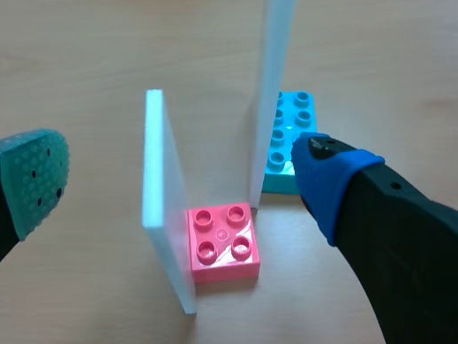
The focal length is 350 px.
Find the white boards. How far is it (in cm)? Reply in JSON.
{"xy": [159, 192], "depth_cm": 9.7}
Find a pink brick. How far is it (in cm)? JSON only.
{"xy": [223, 242], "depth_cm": 16.5}
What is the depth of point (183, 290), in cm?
13.2
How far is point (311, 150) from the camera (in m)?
0.111
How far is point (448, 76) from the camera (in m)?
0.253
